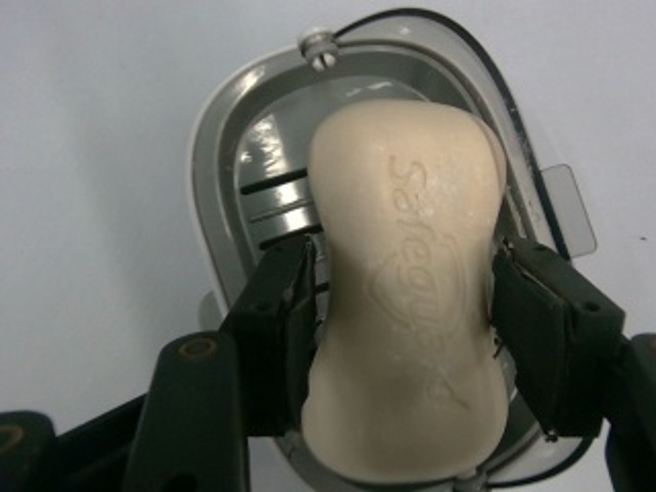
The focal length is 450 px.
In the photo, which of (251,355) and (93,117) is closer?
(251,355)

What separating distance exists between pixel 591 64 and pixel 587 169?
1.59 inches

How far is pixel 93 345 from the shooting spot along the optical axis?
0.167m

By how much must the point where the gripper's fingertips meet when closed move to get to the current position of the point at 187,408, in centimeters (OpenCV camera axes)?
(-3.6, 1.4, -5.5)

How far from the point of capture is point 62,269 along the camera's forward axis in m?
0.168

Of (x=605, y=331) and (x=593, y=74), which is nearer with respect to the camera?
(x=605, y=331)

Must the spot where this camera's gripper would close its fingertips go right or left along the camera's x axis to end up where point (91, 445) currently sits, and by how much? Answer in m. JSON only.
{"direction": "left", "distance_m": 0.050}

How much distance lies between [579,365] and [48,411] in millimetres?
175

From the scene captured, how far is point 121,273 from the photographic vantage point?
0.547 feet

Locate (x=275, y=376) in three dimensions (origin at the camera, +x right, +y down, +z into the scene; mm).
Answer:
(-8, 20, 70)

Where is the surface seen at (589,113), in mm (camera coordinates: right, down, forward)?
(99, -50, 160)

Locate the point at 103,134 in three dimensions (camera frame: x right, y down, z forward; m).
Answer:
(-0.081, -0.041, 0.169)

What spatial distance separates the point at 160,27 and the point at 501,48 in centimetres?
12.7

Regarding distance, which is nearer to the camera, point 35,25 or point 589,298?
point 589,298

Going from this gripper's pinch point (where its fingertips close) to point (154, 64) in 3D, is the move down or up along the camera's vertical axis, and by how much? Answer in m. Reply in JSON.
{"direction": "up", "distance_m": 0.073}

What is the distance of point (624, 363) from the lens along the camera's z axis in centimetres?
6.2

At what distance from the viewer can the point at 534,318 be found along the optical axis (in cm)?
7.4

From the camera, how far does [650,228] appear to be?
15.7cm

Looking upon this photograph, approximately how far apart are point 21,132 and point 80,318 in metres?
0.071

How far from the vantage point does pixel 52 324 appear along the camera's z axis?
16.8 cm

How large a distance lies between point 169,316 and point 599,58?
18.7cm

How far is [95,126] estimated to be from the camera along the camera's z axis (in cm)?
16.9

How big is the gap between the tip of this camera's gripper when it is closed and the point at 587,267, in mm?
91

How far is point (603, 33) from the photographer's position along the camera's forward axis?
0.526 feet

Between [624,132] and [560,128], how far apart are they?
0.081ft
